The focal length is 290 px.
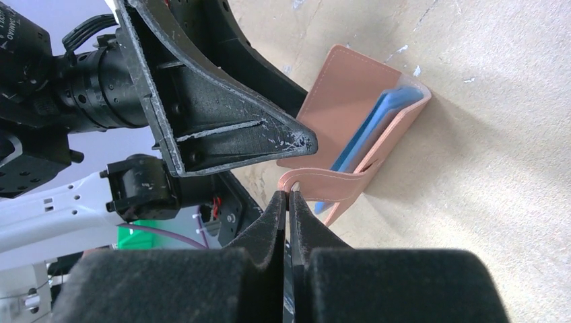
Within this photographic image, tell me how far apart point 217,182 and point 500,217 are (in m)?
0.371

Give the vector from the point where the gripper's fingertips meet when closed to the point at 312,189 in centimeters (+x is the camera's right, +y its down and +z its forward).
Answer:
(1.3, -0.3, 0.8)

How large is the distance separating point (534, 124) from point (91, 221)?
445 mm

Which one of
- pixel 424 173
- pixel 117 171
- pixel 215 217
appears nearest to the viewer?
pixel 424 173

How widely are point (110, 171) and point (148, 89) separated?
0.280 m

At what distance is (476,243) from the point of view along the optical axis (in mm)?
193

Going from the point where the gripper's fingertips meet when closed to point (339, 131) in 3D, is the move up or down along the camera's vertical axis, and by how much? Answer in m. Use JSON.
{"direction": "up", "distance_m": 0.040}

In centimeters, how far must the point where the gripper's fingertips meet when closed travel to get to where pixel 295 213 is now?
4.2

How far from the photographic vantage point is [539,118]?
6.36 inches

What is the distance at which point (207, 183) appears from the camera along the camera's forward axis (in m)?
0.453

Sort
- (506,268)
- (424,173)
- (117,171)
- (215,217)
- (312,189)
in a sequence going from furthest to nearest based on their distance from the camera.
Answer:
(215,217) → (117,171) → (424,173) → (506,268) → (312,189)

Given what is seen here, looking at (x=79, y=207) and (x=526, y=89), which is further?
(x=79, y=207)

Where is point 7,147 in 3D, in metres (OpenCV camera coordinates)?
(-0.194, -0.013, 0.198)

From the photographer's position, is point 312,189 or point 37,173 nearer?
point 312,189

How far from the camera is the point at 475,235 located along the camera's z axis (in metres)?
0.194

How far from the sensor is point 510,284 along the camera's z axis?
0.181m

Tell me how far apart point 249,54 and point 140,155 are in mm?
272

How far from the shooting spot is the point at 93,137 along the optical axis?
613 mm

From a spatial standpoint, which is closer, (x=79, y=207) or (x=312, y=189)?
(x=312, y=189)

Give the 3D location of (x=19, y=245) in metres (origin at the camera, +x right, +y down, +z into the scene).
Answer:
(-0.322, 0.093, 0.343)

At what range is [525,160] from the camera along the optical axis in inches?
6.62

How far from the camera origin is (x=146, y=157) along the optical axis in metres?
0.405

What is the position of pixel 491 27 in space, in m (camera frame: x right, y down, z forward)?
(0.121, -0.084, 0.174)

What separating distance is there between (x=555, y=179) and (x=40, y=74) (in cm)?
30.6

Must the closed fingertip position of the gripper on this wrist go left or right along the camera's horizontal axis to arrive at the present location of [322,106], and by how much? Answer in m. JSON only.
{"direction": "right", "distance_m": 0.024}

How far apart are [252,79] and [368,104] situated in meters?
0.088

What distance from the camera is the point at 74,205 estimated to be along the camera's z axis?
35.0 centimetres
